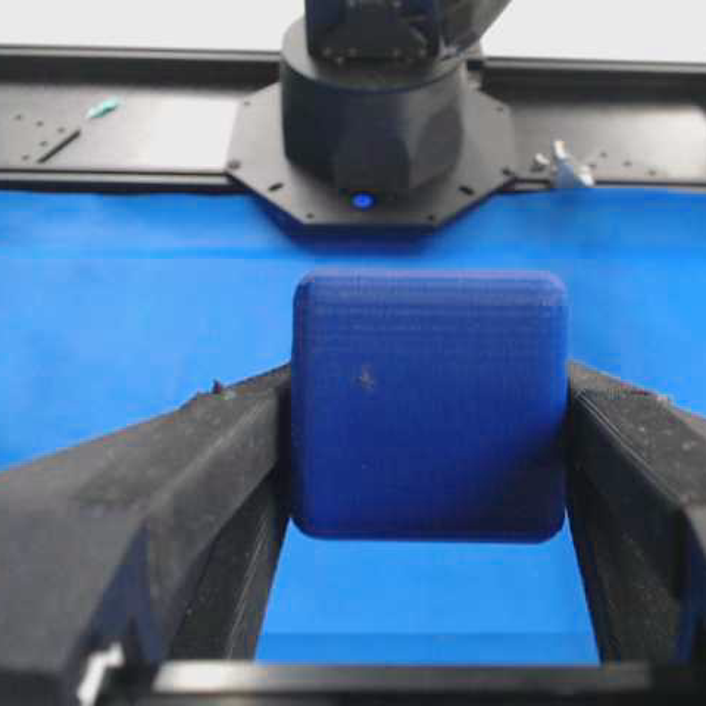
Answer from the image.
camera depth of the black frame rail (mm): 630
the blue block span across (mm): 42
measured depth of the blue block (mm): 143
